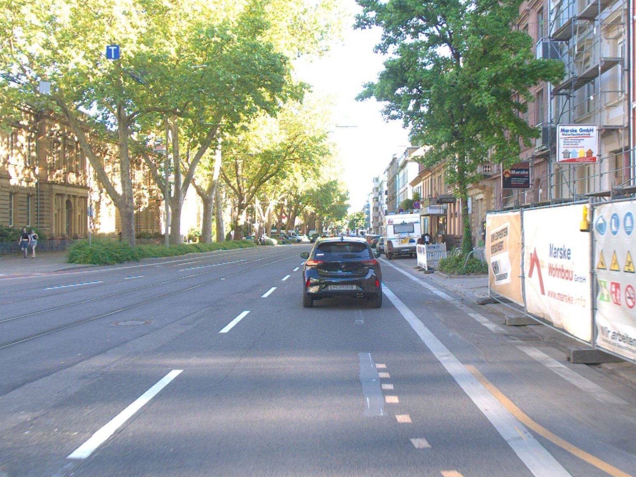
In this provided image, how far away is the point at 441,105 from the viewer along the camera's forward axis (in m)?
23.3

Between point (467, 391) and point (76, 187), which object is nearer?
point (467, 391)

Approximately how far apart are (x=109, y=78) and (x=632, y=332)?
33.3 metres

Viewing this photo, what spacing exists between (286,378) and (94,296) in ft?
37.7

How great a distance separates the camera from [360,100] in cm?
2663

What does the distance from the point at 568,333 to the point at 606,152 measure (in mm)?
14963

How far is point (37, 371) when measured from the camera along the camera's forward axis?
7769 millimetres

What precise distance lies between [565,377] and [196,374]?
4.11 m

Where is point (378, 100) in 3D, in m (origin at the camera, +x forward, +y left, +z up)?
(25.50, -2.32, 5.02)

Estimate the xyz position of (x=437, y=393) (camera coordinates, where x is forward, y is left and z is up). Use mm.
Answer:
(6653, -1189, -1472)

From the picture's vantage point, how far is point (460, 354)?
28.9 feet

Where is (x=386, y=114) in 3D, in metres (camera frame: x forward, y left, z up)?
(27.09, -2.77, 4.80)

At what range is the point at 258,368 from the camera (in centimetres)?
786

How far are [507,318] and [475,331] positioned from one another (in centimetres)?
132

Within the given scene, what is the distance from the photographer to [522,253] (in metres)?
12.1

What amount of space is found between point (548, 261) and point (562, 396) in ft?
13.9

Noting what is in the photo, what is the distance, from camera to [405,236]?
143 ft

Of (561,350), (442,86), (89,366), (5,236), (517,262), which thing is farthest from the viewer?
(5,236)

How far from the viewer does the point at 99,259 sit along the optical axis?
114 feet

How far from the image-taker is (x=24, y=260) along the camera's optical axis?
39.7 m

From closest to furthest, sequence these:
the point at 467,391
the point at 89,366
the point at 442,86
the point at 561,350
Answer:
the point at 467,391 < the point at 89,366 < the point at 561,350 < the point at 442,86

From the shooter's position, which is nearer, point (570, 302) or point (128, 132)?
point (570, 302)

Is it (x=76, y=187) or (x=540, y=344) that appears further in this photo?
(x=76, y=187)
